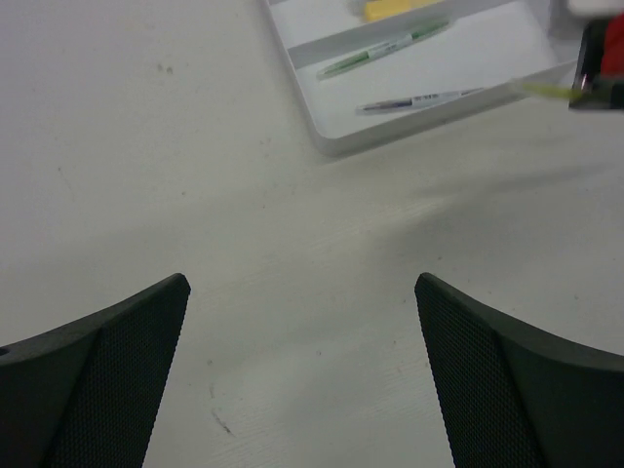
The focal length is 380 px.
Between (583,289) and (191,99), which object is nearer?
(583,289)

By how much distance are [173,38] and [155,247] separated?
0.218 metres

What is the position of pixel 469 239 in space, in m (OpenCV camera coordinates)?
(0.136, 0.002, 0.341)

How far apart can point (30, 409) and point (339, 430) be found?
0.280m

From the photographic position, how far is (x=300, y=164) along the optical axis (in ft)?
1.174

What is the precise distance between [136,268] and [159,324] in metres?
0.242

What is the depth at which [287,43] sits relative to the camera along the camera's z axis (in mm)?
384

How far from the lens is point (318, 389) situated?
31.6cm

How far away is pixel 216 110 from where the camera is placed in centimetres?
37.0

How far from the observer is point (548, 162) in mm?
356

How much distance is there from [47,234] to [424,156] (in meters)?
0.358

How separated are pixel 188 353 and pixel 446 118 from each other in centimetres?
32.0

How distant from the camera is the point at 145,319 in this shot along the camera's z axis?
0.376ft

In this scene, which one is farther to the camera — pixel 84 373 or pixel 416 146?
pixel 416 146

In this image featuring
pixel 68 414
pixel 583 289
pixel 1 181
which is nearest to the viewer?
pixel 68 414

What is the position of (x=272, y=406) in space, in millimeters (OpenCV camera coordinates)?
(-38, 140, 314)

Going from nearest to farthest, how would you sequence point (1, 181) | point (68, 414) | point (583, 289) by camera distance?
point (68, 414) < point (583, 289) < point (1, 181)

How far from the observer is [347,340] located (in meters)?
0.324

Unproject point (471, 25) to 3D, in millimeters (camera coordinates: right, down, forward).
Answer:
(157, -217, 386)

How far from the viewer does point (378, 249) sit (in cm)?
34.0

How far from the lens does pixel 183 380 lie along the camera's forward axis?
0.319 m

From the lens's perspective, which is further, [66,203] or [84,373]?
[66,203]

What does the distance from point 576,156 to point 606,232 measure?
7.6cm
